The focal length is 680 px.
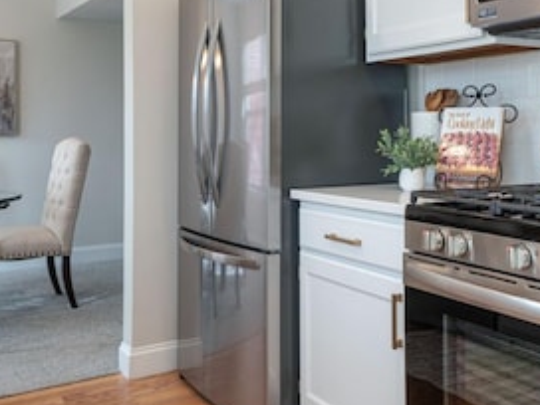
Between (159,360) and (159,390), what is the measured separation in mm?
215

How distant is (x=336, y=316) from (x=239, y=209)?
0.59 meters

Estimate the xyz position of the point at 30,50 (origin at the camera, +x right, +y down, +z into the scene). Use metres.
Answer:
(-2.11, -1.35, 5.93)

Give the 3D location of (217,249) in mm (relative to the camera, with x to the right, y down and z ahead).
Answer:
(-215, 183, 2856)

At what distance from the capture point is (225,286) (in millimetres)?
2810

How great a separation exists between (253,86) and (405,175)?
0.68 metres

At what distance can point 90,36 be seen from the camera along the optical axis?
6194mm

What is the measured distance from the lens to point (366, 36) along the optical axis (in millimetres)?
2617

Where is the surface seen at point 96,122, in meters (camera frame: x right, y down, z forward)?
(-1.59, -0.75, 6.22)

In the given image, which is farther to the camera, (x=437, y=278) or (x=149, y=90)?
(x=149, y=90)

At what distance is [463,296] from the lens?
1.70 m

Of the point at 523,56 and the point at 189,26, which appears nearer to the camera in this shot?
the point at 523,56

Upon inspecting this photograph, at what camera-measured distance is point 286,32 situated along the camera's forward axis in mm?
2473

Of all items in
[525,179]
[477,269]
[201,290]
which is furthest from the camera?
[201,290]

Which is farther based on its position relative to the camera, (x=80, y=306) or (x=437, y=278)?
(x=80, y=306)

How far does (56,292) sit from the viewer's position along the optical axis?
16.0 ft

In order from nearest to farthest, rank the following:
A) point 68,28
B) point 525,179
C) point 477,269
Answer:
point 477,269 → point 525,179 → point 68,28

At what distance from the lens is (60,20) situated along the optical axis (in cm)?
602

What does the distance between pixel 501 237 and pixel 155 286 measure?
208cm

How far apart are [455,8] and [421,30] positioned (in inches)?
6.4

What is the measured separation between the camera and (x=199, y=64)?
292cm

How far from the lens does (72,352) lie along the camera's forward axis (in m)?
3.64

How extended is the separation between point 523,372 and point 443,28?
115 cm
